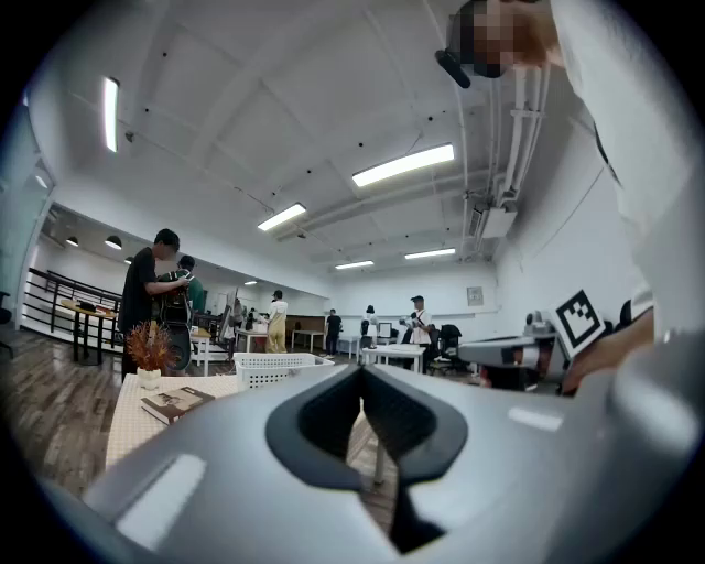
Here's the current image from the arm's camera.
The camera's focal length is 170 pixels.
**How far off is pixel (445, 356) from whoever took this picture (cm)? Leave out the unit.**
343.1

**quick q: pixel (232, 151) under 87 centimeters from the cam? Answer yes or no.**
no

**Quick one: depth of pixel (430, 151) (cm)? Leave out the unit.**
135.8

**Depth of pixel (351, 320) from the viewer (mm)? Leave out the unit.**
5389

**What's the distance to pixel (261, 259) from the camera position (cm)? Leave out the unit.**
388.5

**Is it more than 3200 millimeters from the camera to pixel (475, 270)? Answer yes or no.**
yes

